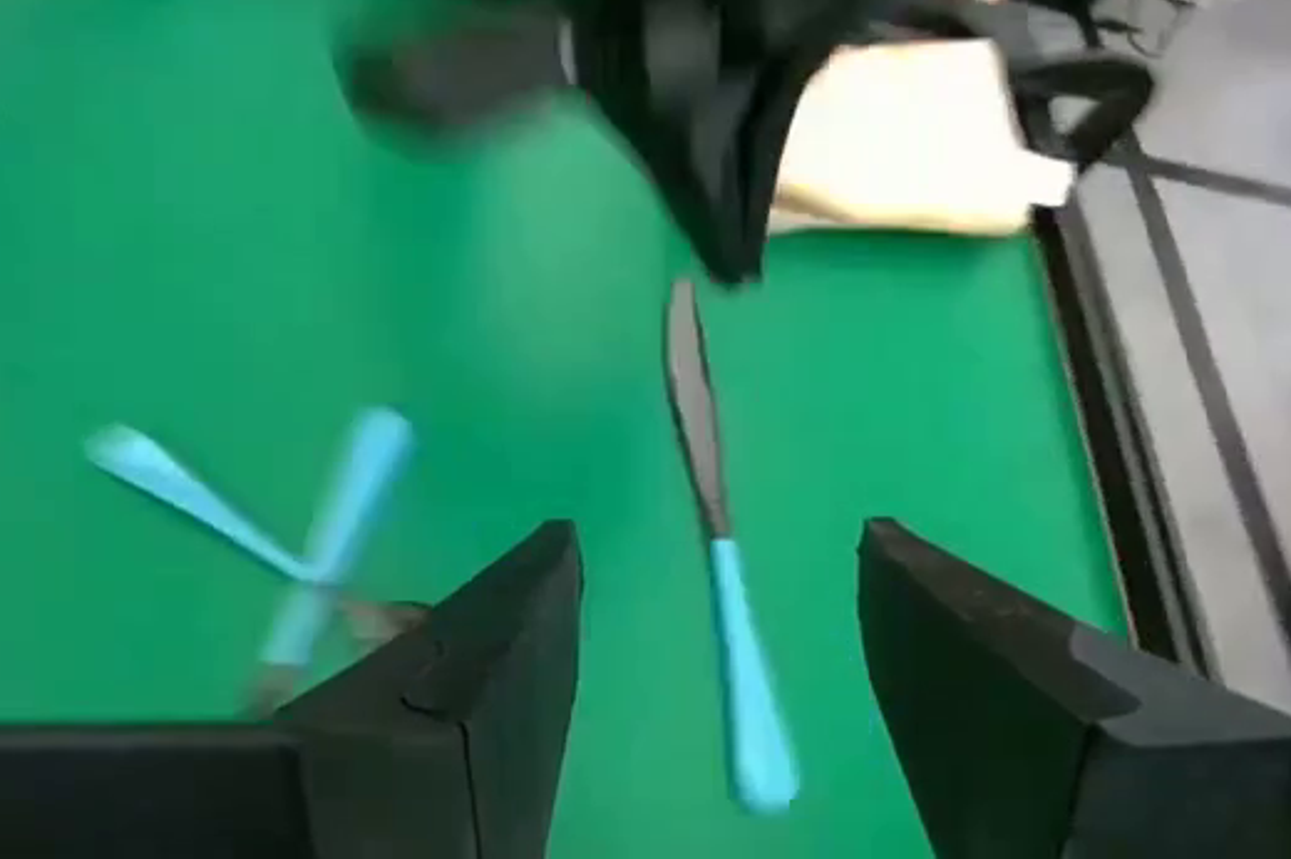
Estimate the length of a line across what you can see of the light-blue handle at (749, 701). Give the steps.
True size ~ 10.3 cm
Edge pixels: (717, 539), (771, 810)
Apparent size = sqrt((771 - 717)**2 + (810 - 539)**2) = 276 px
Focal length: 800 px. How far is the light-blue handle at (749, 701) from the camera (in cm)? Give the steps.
Depth = focal length * true size / apparent size = 800 * 10.3 / 276 = 29.9 cm
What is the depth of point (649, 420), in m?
0.35
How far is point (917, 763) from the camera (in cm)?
8.4
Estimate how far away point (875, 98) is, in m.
0.44
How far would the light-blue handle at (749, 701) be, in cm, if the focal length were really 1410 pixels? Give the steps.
Depth = focal length * true size / apparent size = 1410 * 10.3 / 276 = 52.6 cm
